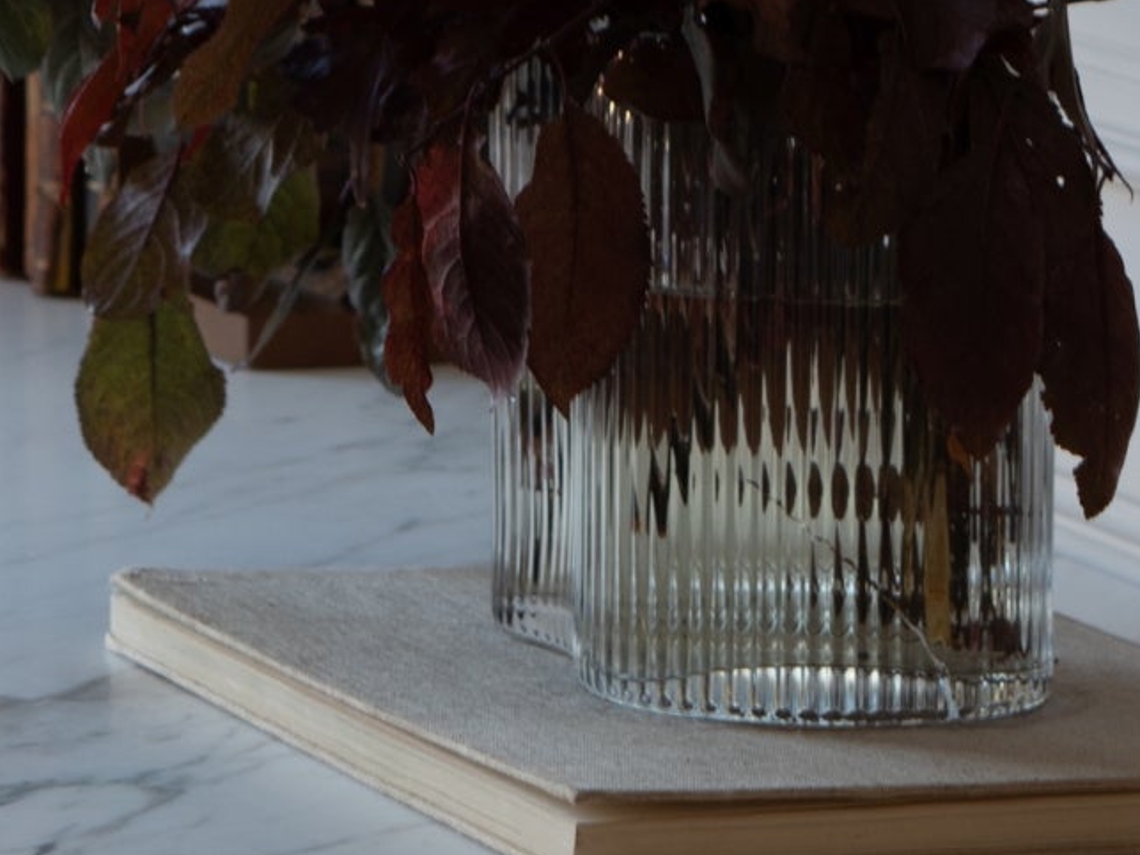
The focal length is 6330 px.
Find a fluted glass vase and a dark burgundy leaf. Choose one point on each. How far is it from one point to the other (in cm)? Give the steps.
Fluted glass vase: pixel (793, 479), depth ≈ 178.7 cm
Dark burgundy leaf: pixel (974, 291), depth ≈ 168.0 cm
Gap across the image ≈ 6.7 cm
Depth gap = 178.7 - 168.0 = 10.7 cm
Straight-line distance = √(gap across the image² + depth gap²) = √(6.7² + 10.7²) = 12.6 cm
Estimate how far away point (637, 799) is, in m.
1.703
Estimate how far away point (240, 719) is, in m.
1.890
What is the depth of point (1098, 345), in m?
1.699
